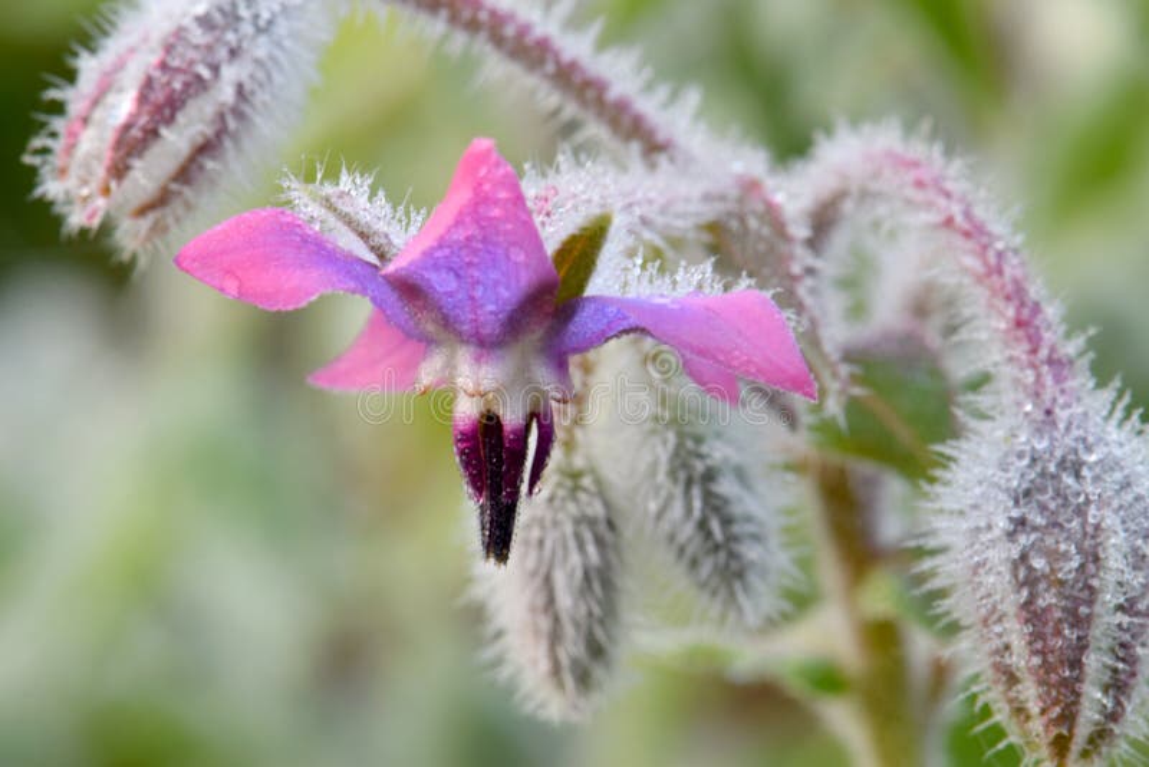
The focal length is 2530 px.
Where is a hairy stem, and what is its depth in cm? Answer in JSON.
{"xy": [968, 254], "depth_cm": 11.6}
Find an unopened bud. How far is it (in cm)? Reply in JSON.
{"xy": [559, 595], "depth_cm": 11.9}
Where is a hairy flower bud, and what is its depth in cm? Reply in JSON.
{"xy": [700, 480], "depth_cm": 11.7}
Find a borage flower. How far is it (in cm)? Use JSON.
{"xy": [486, 321], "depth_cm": 10.0}
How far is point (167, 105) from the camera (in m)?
0.116
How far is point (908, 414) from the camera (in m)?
0.123
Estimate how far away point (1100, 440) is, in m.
0.111
